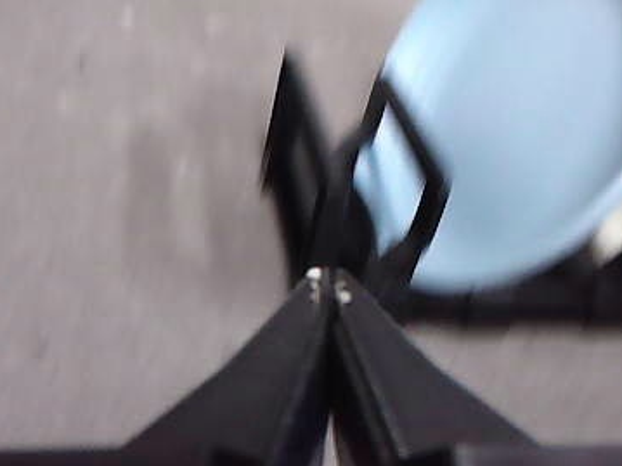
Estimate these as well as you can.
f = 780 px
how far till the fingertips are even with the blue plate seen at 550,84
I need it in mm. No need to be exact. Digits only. 254
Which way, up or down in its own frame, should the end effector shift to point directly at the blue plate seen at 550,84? down
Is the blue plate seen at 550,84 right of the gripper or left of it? right
